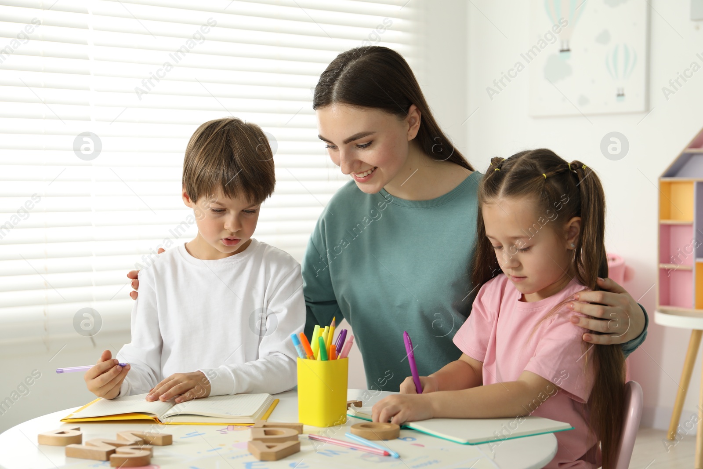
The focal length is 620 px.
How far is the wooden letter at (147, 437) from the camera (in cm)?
83.2
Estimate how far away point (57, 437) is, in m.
0.835
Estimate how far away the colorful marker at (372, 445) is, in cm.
82.6
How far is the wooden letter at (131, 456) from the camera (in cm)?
75.4
